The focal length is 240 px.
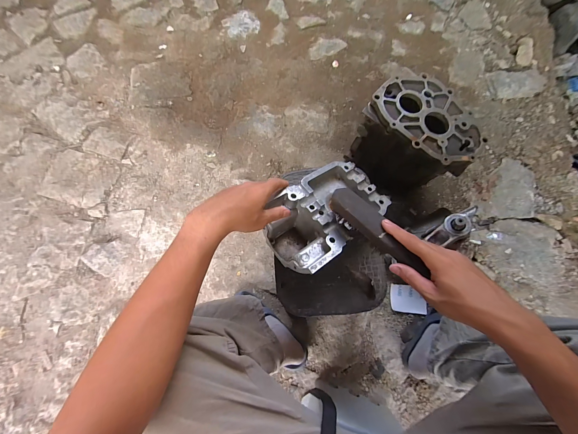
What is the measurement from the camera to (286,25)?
3.074 ft

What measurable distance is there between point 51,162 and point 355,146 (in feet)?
3.324

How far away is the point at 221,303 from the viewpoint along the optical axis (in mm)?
455

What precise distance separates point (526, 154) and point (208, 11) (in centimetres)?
124.2

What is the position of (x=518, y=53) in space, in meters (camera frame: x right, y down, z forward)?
(0.788, -0.562, 0.840)

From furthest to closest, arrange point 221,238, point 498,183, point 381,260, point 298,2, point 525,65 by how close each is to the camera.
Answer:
1. point 298,2
2. point 525,65
3. point 498,183
4. point 381,260
5. point 221,238

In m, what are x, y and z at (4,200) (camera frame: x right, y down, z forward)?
(-0.934, -0.055, 0.803)

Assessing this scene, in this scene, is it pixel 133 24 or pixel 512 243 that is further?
pixel 133 24

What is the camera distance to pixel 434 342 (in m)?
0.552

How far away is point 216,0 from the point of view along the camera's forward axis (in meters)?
0.970

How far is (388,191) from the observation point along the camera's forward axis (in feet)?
2.520

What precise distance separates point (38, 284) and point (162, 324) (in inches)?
32.02

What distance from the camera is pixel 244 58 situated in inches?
35.82

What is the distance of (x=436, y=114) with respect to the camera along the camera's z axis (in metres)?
0.567

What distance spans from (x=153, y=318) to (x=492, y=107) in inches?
43.45

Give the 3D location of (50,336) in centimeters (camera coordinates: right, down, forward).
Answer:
(-68.9, 34.3, 70.5)

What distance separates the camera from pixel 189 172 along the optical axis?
0.824 metres

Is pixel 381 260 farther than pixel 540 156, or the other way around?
pixel 540 156

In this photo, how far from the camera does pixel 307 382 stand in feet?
2.072

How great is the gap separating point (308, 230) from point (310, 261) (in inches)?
2.60

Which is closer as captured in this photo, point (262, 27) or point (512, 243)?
point (512, 243)

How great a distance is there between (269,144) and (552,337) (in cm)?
77.3

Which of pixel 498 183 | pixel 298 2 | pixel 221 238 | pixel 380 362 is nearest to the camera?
pixel 221 238
